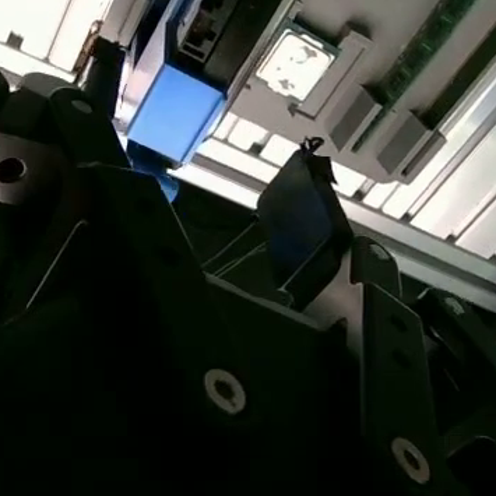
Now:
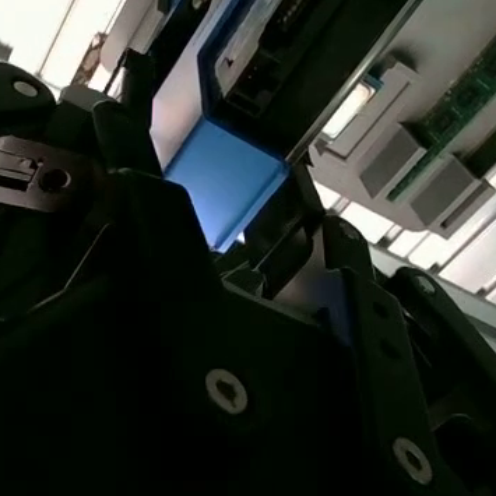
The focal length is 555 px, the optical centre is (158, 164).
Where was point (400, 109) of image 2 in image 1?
[358, 73]
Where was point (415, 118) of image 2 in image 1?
[375, 80]
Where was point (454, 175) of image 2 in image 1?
[411, 128]
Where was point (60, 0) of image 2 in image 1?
out of view
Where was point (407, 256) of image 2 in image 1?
[380, 207]
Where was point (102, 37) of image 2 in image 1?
[99, 23]
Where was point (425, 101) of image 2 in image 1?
[382, 65]
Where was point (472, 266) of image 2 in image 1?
[441, 213]
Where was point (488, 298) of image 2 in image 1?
[457, 243]
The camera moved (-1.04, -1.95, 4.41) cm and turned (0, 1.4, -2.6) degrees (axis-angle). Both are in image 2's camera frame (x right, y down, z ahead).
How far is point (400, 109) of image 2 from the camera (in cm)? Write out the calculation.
Same point in image 1: (358, 73)
Lens distortion: small
Corrected for the turn = (358, 73) rotated by (0, -1.4, 2.6) degrees = (347, 83)
Disparity in x = 347 − 400 = -53 px
Pixels from centre = 347 − 158 = 189 px
Depth = (focal length × move right − pixels from centre × move ahead) ÷ disparity = (555 × (-1.04) − 189 × 4.41) ÷ (-53) = (-577.2 − 833.49) ÷ (-53) = -1410.69 ÷ (-53) = 26.6 cm
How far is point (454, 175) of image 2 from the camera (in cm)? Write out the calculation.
Same point in image 1: (411, 128)
Lens distortion: small
Corrected for the turn = (411, 128) rotated by (0, -1.4, 2.6) degrees = (396, 139)
Disparity in x = 396 − 454 = -58 px
Pixels from centre = 396 − 158 = 238 px
Depth = (focal length × move right − pixels from centre × move ahead) ÷ disparity = (555 × (-1.04) − 238 × 4.41) ÷ (-58) = (-577.2 − 1049.58) ÷ (-58) = -1626.78 ÷ (-58) = 28.0 cm
